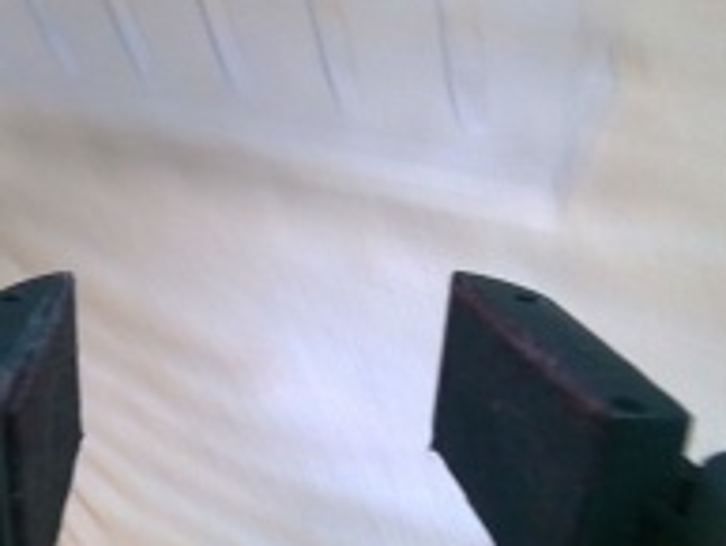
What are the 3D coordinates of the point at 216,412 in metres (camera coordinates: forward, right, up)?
(0.233, -0.042, -0.040)

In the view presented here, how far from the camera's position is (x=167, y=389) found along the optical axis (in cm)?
23.9

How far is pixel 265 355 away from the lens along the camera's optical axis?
244 mm

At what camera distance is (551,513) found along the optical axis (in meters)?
0.086

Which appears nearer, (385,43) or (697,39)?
(385,43)

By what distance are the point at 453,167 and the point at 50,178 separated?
6.01 inches

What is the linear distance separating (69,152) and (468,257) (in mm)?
165

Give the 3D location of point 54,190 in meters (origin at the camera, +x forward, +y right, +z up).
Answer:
(0.304, -0.119, 0.033)

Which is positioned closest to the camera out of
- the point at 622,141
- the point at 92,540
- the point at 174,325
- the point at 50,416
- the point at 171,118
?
the point at 50,416

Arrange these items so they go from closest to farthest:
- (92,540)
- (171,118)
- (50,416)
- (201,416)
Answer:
1. (50,416)
2. (92,540)
3. (201,416)
4. (171,118)

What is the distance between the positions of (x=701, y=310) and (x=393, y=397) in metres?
0.085

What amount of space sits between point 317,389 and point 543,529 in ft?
0.495

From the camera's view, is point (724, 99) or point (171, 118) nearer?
point (724, 99)

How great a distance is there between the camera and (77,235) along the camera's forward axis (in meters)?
0.286

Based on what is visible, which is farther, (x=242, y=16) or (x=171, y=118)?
(x=171, y=118)

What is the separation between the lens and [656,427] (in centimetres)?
7.9

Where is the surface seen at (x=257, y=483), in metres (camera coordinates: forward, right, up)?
(0.217, -0.028, -0.057)

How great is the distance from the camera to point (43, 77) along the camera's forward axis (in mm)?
330

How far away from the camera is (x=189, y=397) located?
0.236 meters

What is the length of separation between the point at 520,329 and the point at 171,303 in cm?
18.4

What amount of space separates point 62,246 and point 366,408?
13.0cm

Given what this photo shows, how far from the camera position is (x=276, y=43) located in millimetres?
269

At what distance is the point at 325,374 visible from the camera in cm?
23.7
